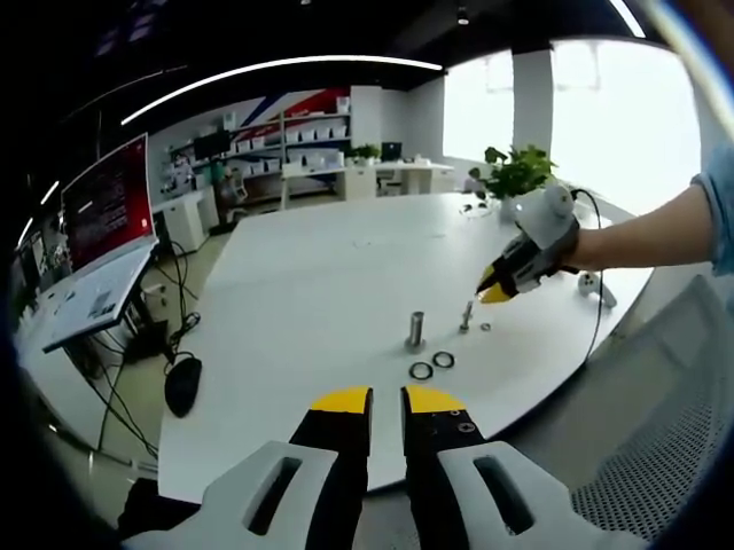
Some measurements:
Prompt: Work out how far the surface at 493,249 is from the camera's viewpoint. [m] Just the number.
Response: 0.686

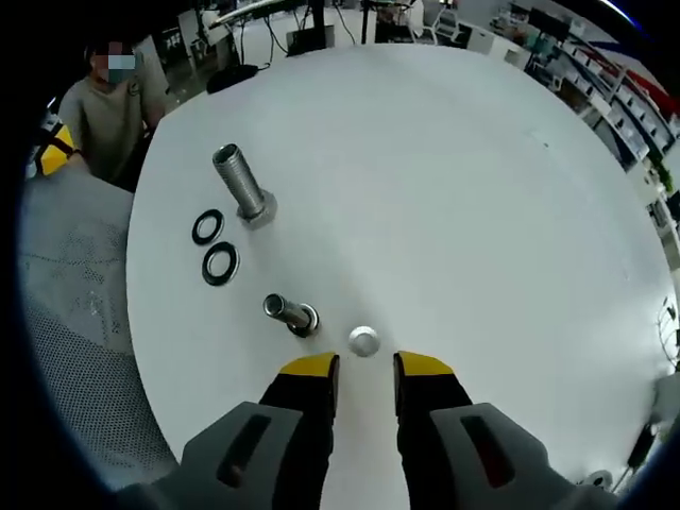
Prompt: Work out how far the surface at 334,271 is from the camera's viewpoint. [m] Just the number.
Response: 0.149

